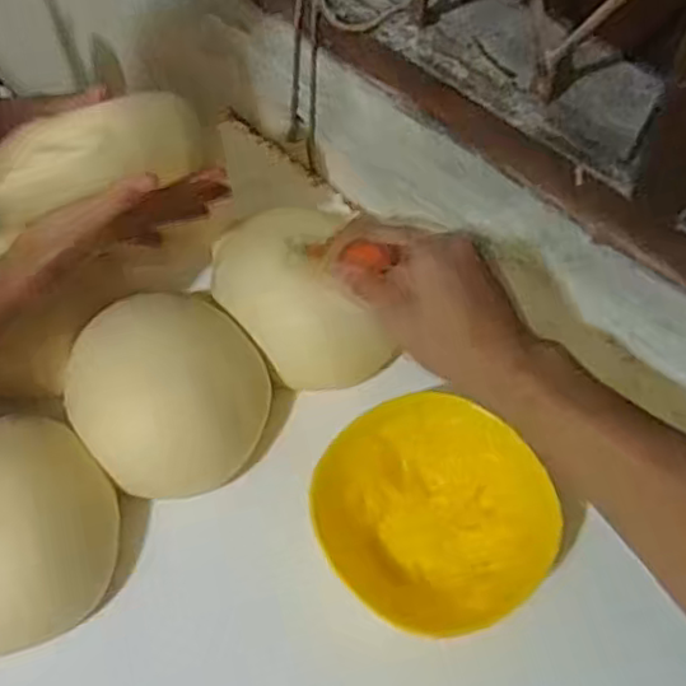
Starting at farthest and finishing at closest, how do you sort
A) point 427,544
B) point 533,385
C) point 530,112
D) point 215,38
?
point 215,38 → point 427,544 → point 530,112 → point 533,385

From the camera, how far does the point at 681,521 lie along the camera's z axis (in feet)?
1.332

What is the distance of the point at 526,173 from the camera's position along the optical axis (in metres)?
0.567

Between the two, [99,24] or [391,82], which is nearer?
[391,82]

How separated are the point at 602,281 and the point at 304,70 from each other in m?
0.313

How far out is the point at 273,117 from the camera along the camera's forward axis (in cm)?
77.8

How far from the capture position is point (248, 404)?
2.000 feet

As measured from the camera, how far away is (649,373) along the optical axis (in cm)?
61.2

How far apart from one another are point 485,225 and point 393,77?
0.142m

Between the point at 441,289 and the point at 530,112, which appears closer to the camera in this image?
the point at 441,289

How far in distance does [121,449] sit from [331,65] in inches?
14.10

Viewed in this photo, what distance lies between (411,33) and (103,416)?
370mm

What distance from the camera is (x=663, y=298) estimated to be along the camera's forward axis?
1.816 feet

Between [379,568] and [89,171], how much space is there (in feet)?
1.115

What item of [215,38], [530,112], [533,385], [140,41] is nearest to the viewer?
[533,385]

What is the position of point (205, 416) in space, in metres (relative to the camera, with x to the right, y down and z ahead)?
(-0.105, 0.055, 0.597)

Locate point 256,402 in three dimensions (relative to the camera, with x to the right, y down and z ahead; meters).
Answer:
(-0.068, 0.045, 0.613)

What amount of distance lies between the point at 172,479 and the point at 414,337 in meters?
0.230

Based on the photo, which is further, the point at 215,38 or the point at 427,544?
the point at 215,38

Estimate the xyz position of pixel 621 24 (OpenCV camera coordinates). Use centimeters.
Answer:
(19.7, -22.6, 55.3)

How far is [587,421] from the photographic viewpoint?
43.5 centimetres

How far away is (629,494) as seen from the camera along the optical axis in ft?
1.395

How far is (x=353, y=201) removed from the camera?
0.768m
